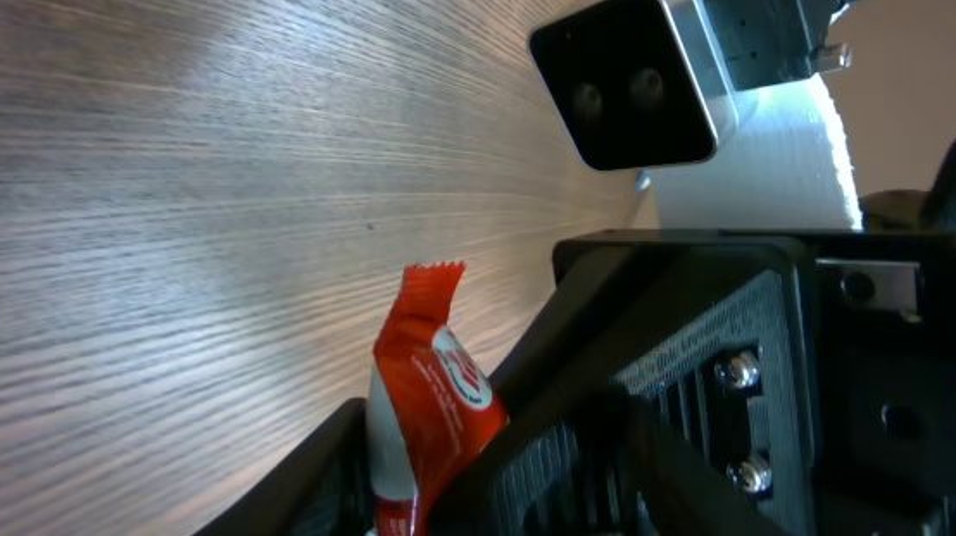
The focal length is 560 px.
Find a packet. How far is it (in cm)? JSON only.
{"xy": [437, 416], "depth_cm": 8.3}
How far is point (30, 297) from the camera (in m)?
0.139
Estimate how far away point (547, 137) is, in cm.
40.6
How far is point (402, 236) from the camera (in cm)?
29.0
